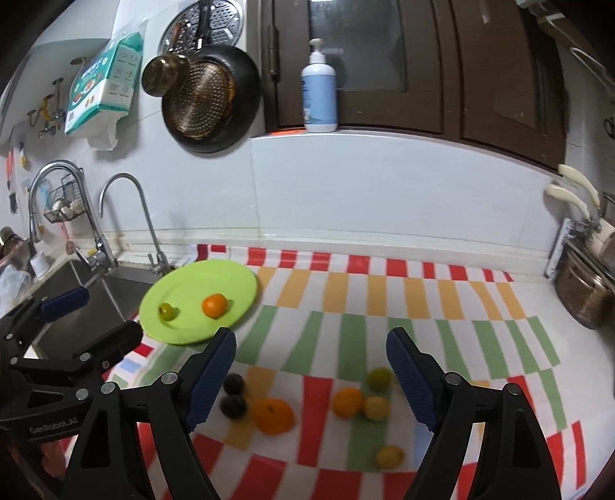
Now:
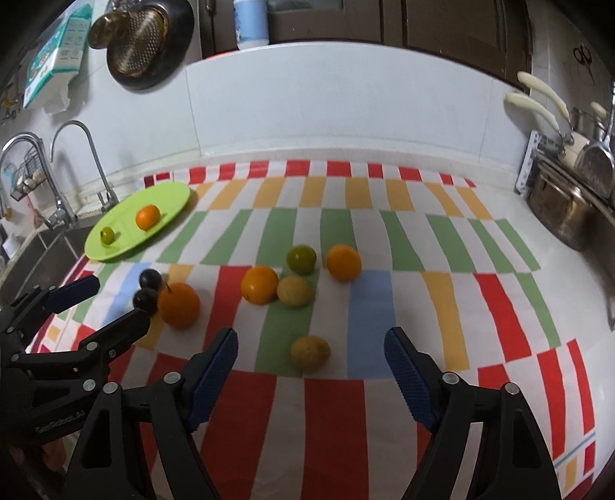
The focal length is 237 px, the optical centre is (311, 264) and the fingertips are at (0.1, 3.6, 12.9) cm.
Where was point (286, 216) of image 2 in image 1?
[357, 325]
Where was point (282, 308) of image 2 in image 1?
[365, 421]
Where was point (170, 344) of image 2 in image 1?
[263, 447]
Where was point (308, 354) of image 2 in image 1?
[392, 460]
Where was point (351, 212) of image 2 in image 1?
[413, 322]
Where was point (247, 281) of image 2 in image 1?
[336, 399]
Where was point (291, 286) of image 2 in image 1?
[376, 407]
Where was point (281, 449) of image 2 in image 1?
out of view
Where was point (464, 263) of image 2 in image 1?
[500, 369]
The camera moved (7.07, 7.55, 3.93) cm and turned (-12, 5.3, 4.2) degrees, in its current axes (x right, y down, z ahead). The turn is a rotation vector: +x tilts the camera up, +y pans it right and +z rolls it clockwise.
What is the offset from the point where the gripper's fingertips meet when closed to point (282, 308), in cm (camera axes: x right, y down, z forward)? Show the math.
Match in image 1: (365, 421)
Lens distortion: too large to triangulate
Depth by eye ≈ 20.2 cm
Right of the camera = (x − centre x) × depth / focal length = (282 − 311) × 20.2 / 237 = -2.5 cm
Down from the camera = (y − centre y) × depth / focal length = (308 − 264) × 20.2 / 237 = 3.8 cm
From the fingertips = (right, down, depth) − fingertips = (-2.5, 3.8, 20.2) − (0.1, 3.6, 12.9) = (-2.6, 0.2, 7.3) cm
If I closed now, would that point be between the fingertips? no
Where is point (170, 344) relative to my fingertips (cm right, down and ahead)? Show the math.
Match in image 1: (263, 447)
Lens distortion: too large to triangulate
Depth by eye ≈ 17.4 cm
Right of the camera ≈ -12.4 cm
Down from the camera ≈ 7.0 cm
From the fingertips = (right, down, depth) − fingertips = (-12.4, 7.0, 17.4) − (0.1, 3.6, 12.9) = (-12.5, 3.4, 4.5) cm
If I closed now, would that point be between the fingertips? no
